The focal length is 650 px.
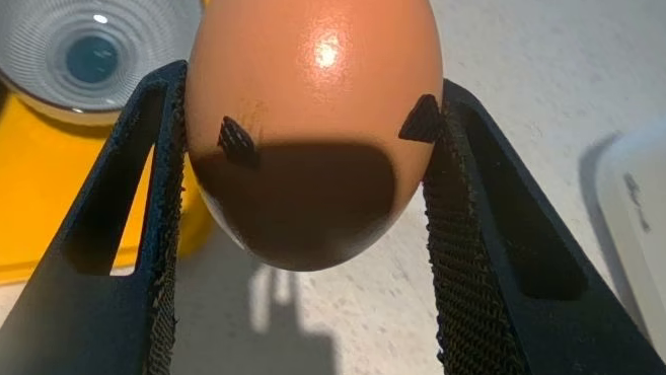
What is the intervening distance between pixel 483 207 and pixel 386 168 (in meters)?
0.016

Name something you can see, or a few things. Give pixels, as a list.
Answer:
- pinkish egg (316, 11)

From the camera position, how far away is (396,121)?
4.02 inches

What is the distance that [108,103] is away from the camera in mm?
338

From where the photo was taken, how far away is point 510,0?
0.501 metres

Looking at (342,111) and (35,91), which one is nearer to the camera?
(342,111)

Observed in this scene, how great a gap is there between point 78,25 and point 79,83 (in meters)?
0.038

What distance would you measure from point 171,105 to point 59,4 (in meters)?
0.283

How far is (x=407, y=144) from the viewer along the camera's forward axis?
0.105 metres

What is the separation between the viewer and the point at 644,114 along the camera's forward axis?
0.503 metres

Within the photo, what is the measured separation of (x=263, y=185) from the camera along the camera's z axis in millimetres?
103

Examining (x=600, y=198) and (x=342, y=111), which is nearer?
(x=342, y=111)

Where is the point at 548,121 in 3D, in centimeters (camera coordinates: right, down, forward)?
(14.7, -4.7, 47.3)

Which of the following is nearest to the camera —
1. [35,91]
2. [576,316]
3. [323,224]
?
[576,316]

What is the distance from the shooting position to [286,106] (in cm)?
9.8

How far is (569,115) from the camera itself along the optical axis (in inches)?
18.92

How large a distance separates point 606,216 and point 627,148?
1.83 inches

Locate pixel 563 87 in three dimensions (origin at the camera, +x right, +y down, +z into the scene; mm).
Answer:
(162, -72, 488)
